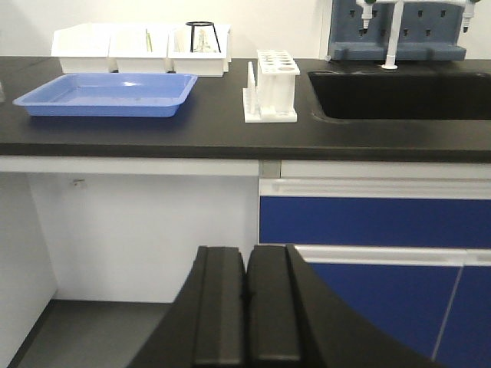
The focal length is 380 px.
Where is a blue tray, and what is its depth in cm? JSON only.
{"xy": [84, 93], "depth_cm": 91.0}
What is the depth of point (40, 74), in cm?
106.5
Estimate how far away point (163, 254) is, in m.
1.21
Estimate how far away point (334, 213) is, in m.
0.70
